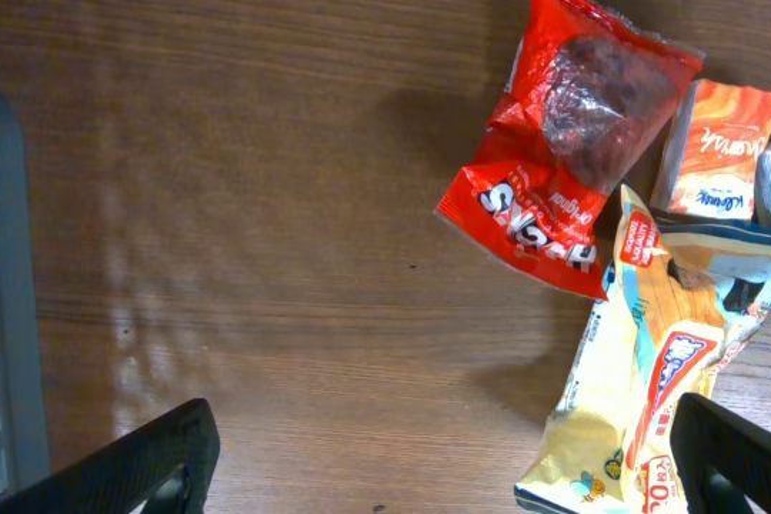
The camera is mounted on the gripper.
Would a finger opening of 30 mm be wide enough for the orange packet located at [727, 113]?
Nope.
Compared to the yellow snack bag located at [701, 271], is the orange packet located at [727, 113] down or up on screen?
up
Keeping the camera still, which direction would the red snack packet located at [600, 79] have to move to be centred left-to-right in the image? Answer left or right.
left
To get to the red snack packet located at [600, 79], must the orange packet located at [727, 113] move right or left in the picture?
left
Considering the location of the red snack packet located at [600, 79], what displacement along the camera's left/right, up/down and forward/back would the yellow snack bag located at [701, 271] need to reach it? I need it in mm. Roughly is fine. Positive means right and down and forward.
-53, -100, +0
